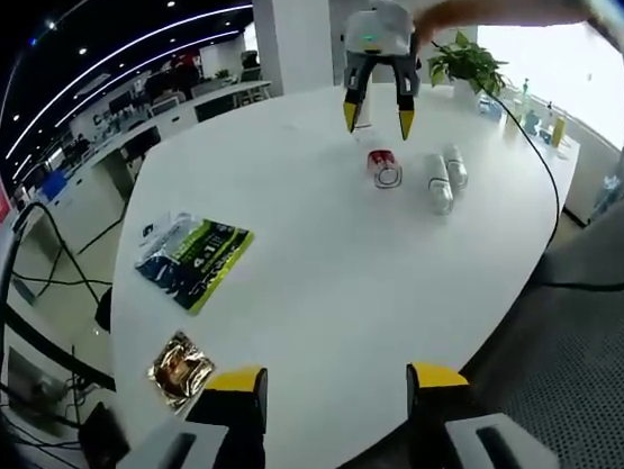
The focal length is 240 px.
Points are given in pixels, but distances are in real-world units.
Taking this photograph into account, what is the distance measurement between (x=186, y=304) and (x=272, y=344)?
10.8cm

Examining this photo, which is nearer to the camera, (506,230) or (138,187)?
(506,230)

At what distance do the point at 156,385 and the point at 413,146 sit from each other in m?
0.535

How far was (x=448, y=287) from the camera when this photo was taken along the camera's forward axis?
0.191m

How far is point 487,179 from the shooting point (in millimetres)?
322

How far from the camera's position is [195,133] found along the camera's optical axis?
2.505 ft

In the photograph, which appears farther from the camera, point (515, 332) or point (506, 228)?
point (506, 228)

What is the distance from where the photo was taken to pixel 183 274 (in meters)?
0.244

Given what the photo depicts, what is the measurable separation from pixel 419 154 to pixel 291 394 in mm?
422

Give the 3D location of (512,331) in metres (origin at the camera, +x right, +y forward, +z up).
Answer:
(0.181, 0.144, -0.083)

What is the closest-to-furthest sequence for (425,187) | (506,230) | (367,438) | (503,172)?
(367,438), (506,230), (425,187), (503,172)

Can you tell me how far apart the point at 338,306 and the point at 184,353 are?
150 mm

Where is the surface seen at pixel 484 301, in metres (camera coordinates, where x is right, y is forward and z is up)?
(0.160, 0.172, -0.059)

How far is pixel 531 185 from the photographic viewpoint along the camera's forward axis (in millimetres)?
309

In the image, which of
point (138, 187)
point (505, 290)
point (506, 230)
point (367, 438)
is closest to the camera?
point (367, 438)

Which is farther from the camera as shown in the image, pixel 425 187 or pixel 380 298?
pixel 425 187

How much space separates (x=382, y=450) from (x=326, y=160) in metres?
0.401

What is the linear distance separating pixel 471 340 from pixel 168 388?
26.9 cm

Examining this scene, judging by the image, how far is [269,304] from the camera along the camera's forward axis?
0.206 m

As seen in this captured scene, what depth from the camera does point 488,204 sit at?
273mm

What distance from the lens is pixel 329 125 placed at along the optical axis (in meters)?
0.547

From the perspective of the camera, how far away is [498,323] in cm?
15.3

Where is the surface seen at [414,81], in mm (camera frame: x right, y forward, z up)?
(128, 246, 208)
